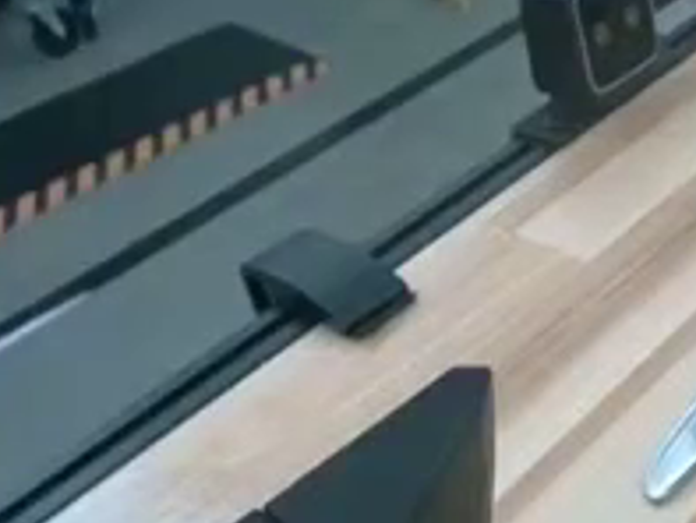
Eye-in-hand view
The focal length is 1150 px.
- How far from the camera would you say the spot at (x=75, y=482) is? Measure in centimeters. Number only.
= 33.4
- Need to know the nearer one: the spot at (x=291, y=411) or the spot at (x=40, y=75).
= spot at (x=291, y=411)
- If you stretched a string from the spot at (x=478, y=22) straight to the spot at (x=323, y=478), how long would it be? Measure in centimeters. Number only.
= 240.5
